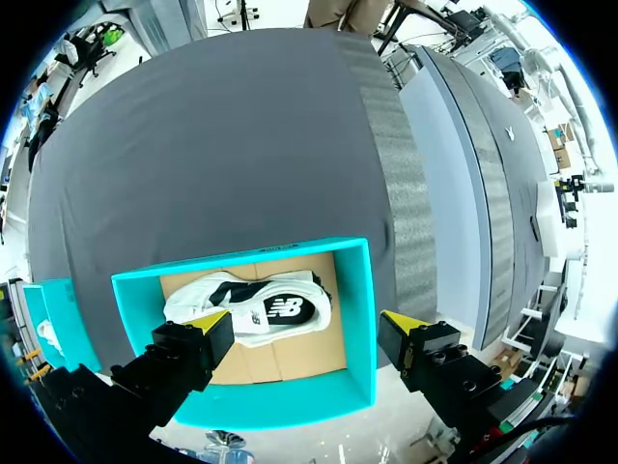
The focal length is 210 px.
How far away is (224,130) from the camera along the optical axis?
35.0 centimetres

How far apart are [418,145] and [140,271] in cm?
100.4

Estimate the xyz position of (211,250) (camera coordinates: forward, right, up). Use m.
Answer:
(0.347, -0.176, -0.025)

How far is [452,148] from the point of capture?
0.568 metres

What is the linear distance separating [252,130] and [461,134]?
691 mm

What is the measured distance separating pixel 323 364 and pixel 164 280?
1.210ft

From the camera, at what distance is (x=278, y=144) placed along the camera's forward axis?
36.7 cm

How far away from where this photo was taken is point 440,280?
75.8 cm

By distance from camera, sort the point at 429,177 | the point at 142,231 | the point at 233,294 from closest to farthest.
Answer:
the point at 233,294 < the point at 142,231 < the point at 429,177

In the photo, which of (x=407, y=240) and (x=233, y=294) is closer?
(x=233, y=294)

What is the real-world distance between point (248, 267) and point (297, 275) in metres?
0.093

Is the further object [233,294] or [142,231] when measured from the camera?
[142,231]

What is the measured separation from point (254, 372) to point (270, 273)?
0.740 feet

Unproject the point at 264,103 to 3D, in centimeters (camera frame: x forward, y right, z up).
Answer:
(36.2, -9.2, 28.4)

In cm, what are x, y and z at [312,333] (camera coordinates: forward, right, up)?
(37.0, 1.0, -18.8)

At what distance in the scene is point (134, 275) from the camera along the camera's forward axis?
19.9 centimetres

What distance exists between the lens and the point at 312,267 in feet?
1.215

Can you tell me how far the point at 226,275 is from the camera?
1.080ft

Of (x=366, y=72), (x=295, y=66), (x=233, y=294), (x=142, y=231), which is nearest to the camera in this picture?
(x=233, y=294)

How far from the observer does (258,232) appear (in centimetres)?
36.1

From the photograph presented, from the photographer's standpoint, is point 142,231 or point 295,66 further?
point 295,66

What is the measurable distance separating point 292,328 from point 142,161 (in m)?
0.458

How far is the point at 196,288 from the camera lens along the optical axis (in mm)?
293
